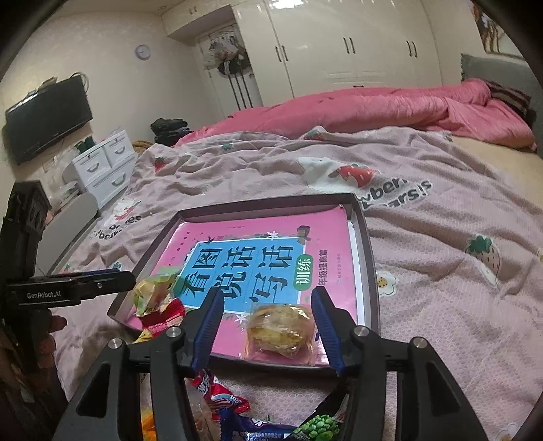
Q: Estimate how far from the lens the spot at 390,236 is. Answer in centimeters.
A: 22.7 cm
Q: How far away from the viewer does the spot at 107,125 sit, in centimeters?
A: 126.0 cm
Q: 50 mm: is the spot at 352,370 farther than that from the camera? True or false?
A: true
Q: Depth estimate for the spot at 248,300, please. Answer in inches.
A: 8.5 in
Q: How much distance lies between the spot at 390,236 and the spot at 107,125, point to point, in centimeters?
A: 218.1 cm
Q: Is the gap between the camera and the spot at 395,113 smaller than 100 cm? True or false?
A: true
